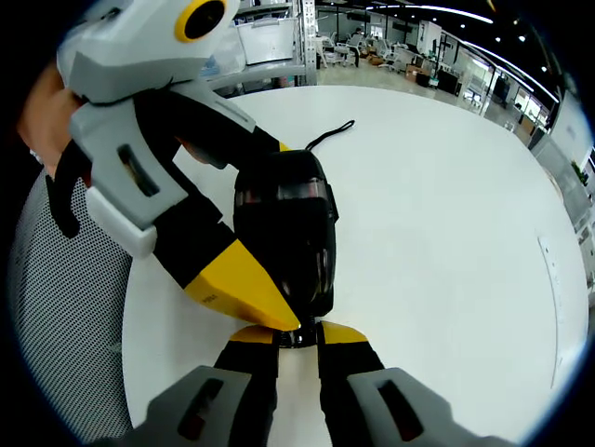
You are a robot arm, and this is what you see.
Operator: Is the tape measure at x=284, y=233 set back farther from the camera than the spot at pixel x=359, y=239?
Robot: no
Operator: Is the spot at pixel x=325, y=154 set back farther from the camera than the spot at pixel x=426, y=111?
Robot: no
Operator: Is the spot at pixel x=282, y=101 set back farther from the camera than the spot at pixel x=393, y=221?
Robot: yes
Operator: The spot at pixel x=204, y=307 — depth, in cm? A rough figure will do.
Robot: around 13 centimeters
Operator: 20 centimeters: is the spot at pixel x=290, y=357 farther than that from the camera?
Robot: no
